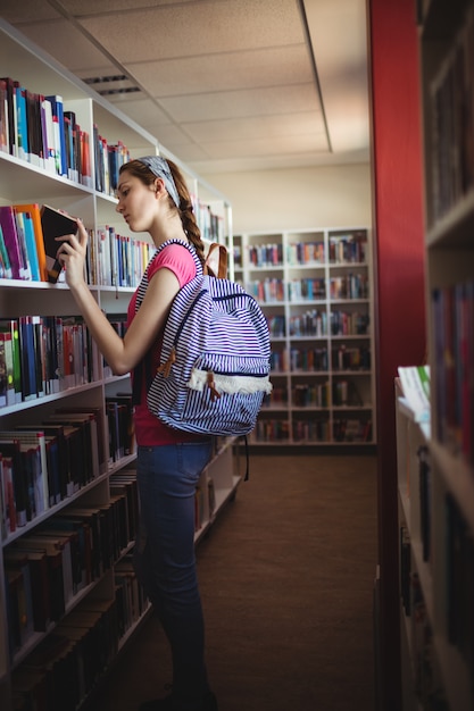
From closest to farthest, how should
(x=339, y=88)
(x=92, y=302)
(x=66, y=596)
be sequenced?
(x=92, y=302)
(x=66, y=596)
(x=339, y=88)

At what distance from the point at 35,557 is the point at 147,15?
220 centimetres

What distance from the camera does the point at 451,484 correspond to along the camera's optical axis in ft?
2.49

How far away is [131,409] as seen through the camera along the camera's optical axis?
249 cm

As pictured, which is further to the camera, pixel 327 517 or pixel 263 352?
pixel 327 517

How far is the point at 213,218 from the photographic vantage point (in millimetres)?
4039

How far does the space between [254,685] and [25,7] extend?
2739 mm

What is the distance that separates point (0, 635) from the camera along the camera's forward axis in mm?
1522

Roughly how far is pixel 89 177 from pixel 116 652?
166 cm

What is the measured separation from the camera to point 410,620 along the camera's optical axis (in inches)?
59.3

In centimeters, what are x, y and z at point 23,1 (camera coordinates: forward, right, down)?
(246, -86, -142)

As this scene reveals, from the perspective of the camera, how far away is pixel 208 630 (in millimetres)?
2426

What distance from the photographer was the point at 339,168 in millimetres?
5777

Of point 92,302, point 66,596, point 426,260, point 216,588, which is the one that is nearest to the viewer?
point 426,260

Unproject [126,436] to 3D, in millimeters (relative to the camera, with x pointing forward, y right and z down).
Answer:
(2441, -439, 324)

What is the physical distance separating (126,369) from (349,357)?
427 centimetres

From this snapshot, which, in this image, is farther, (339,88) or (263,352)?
(339,88)

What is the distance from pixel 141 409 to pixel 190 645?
2.13 feet

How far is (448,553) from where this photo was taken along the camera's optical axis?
928mm

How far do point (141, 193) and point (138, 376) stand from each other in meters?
0.51

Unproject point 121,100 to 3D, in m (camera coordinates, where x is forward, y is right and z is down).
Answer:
(3.76, -0.71, -1.56)

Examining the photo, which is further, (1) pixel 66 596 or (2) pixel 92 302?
(1) pixel 66 596

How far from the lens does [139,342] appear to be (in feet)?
4.98
